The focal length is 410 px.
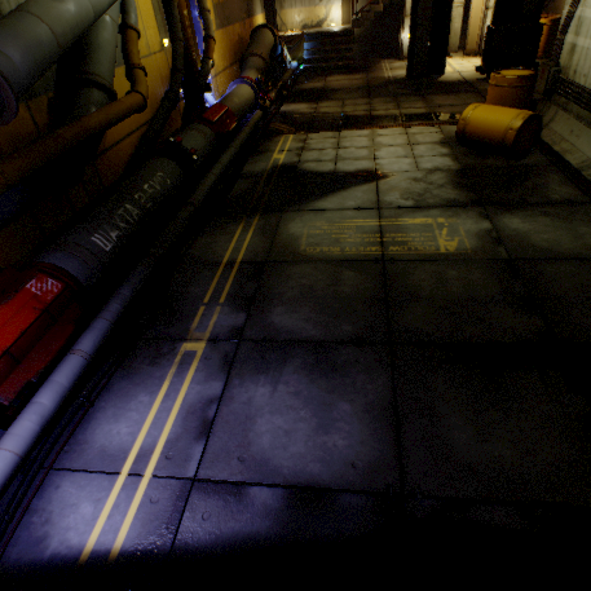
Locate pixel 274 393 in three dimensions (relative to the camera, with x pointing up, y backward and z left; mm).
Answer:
(-869, -3630, 179)

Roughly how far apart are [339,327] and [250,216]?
301cm

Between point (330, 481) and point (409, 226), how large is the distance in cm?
393

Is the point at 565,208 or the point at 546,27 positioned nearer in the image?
the point at 565,208

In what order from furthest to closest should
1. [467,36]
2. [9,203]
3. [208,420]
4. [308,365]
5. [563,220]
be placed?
[467,36] → [563,220] → [9,203] → [308,365] → [208,420]

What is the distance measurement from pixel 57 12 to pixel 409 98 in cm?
982

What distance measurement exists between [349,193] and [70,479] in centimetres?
556

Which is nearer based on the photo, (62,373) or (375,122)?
(62,373)

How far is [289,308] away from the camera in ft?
15.0

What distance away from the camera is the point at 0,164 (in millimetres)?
3692

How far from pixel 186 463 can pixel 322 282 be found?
2.56m

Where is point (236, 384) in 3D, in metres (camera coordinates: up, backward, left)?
(-0.82, -3.75, 0.54)

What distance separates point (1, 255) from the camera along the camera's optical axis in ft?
16.1

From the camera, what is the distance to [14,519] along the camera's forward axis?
2914mm

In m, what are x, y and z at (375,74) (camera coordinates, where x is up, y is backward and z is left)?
(8.03, -15.17, -2.93)

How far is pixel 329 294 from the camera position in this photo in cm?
473

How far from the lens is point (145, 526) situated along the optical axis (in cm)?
279

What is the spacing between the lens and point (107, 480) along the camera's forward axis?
3095mm

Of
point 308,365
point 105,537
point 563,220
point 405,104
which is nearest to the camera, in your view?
point 105,537

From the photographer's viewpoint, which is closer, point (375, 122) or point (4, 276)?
point (4, 276)

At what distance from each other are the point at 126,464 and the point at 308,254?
3.30 meters

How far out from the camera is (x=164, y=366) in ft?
13.2

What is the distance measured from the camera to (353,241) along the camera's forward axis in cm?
565
